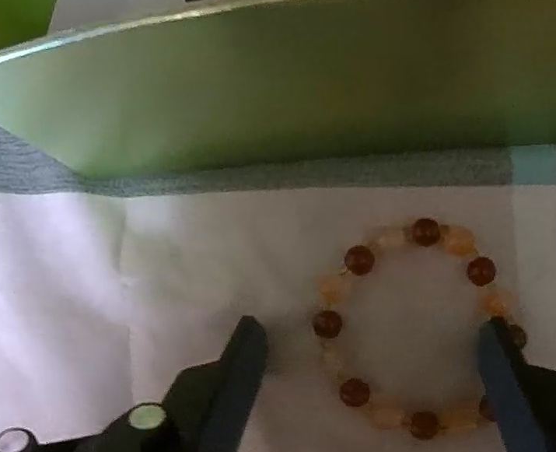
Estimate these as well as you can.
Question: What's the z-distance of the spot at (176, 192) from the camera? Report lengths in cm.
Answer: Somewhere near 14.3 centimetres.

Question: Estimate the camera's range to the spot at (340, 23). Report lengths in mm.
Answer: The depth is 72 millimetres.

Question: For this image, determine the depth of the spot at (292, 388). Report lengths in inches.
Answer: It's roughly 4.9 inches from the lens.

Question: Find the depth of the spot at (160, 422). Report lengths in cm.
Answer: It's about 7.8 centimetres away.

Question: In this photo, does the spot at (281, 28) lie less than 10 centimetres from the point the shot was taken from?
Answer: yep

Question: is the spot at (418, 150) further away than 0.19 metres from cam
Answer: nope

